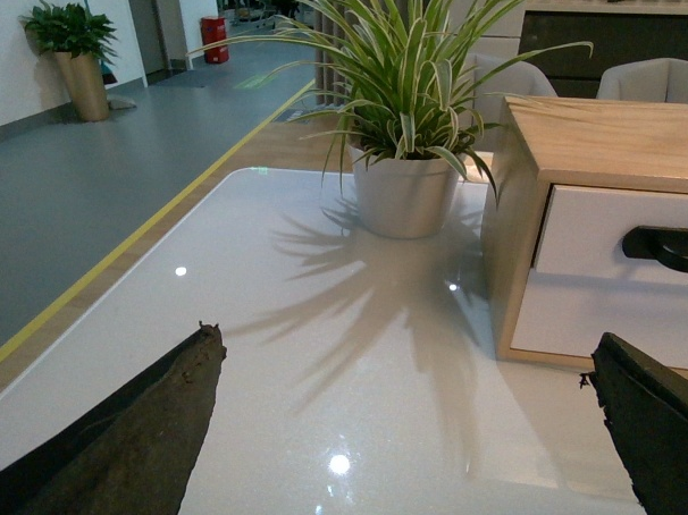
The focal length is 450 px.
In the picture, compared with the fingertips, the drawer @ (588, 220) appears higher.
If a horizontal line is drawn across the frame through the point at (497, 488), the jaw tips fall above it.
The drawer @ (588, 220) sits 12.1 in from the gripper's fingertips.
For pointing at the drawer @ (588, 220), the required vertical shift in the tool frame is down.
